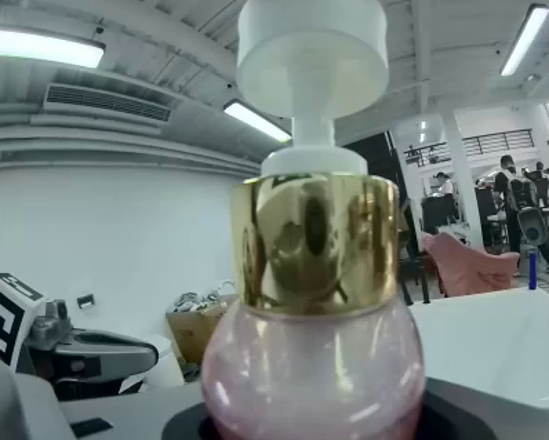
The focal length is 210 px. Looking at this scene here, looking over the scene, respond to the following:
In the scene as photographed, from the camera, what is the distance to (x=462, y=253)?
42.95 inches

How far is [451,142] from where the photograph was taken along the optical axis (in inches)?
100.30

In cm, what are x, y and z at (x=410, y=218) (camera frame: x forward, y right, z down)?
(315.1, 232.7, -11.5)

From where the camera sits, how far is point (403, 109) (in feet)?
9.793

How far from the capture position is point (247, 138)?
3.626 meters

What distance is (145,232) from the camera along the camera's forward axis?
102.22 inches

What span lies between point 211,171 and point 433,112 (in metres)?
3.803

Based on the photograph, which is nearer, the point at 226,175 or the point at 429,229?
the point at 429,229

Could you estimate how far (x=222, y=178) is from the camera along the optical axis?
12.794 feet

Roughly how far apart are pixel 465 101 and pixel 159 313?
5.357 meters

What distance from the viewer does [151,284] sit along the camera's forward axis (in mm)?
2418

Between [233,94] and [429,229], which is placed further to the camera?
[429,229]

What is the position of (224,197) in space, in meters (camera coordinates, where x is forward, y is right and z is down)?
(3.806, -0.877, -0.391)

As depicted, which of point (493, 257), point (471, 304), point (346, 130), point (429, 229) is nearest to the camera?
point (471, 304)

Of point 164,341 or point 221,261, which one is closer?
point 164,341

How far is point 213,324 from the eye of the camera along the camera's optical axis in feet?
6.295

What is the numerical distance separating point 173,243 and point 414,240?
3825mm

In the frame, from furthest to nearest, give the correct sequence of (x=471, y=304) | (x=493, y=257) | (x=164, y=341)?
1. (x=164, y=341)
2. (x=493, y=257)
3. (x=471, y=304)

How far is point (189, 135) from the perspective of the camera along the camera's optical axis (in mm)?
3148

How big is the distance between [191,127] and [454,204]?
13.979 ft

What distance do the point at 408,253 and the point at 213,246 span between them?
3361mm

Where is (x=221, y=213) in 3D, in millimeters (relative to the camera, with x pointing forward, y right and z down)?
(3648, -890, -126)

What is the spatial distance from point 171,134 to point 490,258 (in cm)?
388.8
